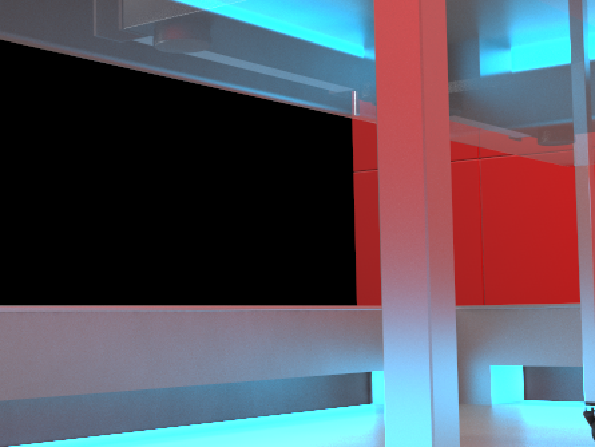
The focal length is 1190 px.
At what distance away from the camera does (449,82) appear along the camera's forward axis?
130cm

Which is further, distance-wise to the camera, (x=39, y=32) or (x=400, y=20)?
(x=39, y=32)

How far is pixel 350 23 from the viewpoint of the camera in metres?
1.02

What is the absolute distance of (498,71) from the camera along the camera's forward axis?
1247mm

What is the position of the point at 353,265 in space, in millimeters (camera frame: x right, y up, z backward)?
(197, -150, -4259)

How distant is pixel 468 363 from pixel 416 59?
264cm

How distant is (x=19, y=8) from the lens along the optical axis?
938 mm

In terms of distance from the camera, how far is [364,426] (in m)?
2.49

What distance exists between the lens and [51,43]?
1059 millimetres

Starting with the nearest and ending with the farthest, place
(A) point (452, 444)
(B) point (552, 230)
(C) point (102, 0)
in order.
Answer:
(A) point (452, 444) → (C) point (102, 0) → (B) point (552, 230)

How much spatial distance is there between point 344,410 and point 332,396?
0.08 metres

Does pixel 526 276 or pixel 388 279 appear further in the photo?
pixel 526 276

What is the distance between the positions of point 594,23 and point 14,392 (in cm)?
120

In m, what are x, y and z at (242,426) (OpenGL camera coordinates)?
(-0.12, -0.43, -2.52)

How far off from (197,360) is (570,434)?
720 mm

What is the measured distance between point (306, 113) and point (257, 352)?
1.76 m

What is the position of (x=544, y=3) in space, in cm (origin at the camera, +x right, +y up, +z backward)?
(20, 18, -98)

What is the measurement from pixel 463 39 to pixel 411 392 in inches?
24.5

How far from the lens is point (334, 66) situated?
3.92 ft

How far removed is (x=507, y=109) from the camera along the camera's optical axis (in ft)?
4.84

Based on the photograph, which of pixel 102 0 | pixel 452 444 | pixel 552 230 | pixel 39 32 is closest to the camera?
pixel 452 444

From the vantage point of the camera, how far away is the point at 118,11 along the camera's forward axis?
96 cm

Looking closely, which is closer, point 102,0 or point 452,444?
point 452,444
